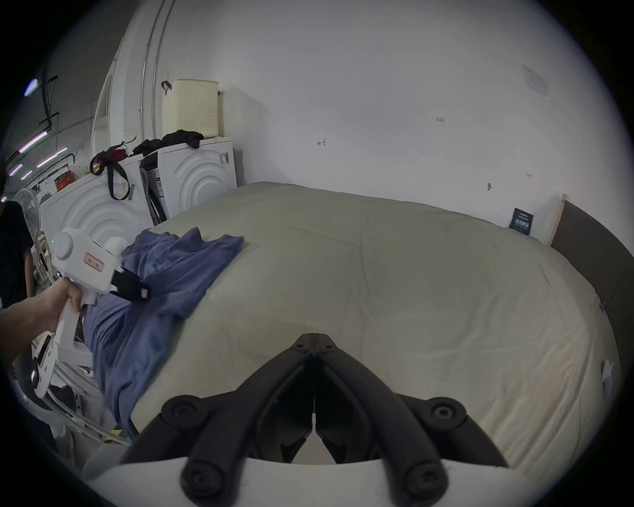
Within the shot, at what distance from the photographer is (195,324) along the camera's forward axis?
25.2cm

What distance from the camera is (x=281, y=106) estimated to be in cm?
91.8

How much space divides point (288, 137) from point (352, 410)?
1253 mm

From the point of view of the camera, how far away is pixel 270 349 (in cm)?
22.9

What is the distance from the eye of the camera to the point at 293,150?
104.8 centimetres

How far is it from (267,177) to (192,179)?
0.526 meters

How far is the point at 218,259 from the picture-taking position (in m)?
0.388

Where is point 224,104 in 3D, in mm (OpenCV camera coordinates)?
(-713, -1146, 1024)

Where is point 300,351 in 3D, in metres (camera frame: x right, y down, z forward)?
(-0.008, 0.048, 0.085)

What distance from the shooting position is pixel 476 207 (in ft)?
2.512

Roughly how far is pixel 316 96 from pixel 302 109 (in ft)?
0.388

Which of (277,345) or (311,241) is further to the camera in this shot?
(311,241)

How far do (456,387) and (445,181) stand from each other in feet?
3.188

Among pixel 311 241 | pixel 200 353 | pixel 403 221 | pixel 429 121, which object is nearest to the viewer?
pixel 200 353

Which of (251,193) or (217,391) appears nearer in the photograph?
(217,391)

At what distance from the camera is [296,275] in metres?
0.360

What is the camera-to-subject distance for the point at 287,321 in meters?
0.269

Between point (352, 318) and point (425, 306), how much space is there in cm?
13.5

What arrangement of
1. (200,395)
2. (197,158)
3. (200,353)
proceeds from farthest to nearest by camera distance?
1. (197,158)
2. (200,353)
3. (200,395)

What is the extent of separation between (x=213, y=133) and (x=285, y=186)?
0.744 m

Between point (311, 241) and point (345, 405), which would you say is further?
point (311, 241)

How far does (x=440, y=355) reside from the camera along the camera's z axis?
0.673 ft

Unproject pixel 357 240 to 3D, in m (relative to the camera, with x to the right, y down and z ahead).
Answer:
(0.104, -0.034, 0.477)
